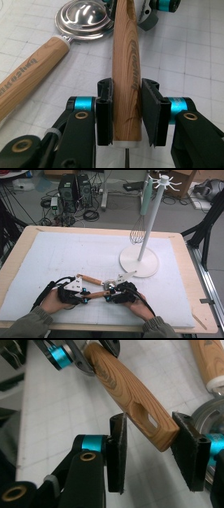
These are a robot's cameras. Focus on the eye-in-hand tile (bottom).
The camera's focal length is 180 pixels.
What's farther from the viewpoint: point (69, 366) or point (70, 351)?
A. point (70, 351)
B. point (69, 366)

B

Estimate how far from the lens point (140, 361) is.
A. 2 inches
B. 4 inches
C. 1 inch
D. 7 inches

D

From where this photo was taken, how far away is point (152, 429)?
A. 2 inches
B. 3 inches

B

Say the depth of point (147, 450).
A. 2 inches
B. 5 inches

B

depth from camera for point (152, 472)
A. 3 inches
B. 5 inches

B

Give me the depth of point (131, 496). No need to be exact.

4 inches

